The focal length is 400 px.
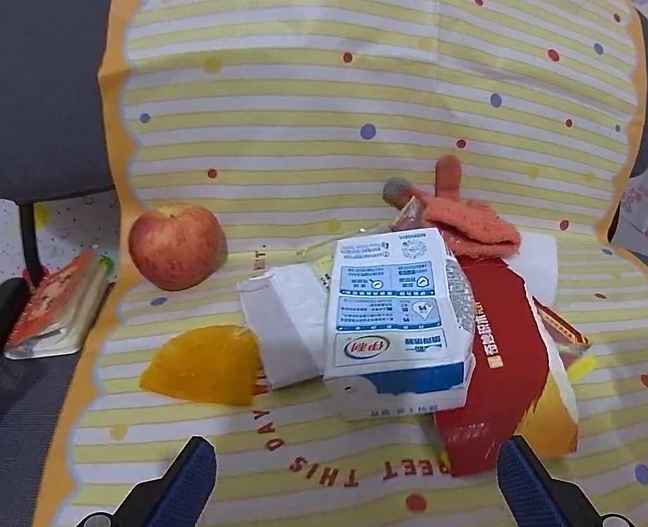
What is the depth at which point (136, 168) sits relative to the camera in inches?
13.03

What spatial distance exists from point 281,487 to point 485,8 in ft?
1.417

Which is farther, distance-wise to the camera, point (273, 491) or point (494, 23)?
point (494, 23)

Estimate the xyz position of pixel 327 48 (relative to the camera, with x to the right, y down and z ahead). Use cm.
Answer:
(0.0, -18.2, 30.2)

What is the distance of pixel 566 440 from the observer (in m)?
0.159

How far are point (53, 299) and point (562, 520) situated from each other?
13.75 inches

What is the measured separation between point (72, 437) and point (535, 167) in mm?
478

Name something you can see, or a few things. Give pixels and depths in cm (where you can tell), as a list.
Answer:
- glossy red wrapper (500, 368): 19.5 cm
- white-and-blue milk carton (396, 323): 19.3 cm
- chair (40, 70)

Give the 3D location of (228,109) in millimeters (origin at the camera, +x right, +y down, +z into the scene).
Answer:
(-81, -132, 315)

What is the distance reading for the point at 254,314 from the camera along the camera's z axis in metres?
0.275

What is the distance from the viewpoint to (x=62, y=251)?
1.605 feet

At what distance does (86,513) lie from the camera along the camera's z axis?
0.497 ft

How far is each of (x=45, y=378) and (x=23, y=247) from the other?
19.0 cm

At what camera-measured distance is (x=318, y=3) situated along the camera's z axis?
0.938 ft

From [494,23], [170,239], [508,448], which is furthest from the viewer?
[494,23]

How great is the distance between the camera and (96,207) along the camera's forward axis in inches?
18.98

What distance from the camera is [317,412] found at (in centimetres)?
20.3

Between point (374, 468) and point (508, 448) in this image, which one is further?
point (374, 468)
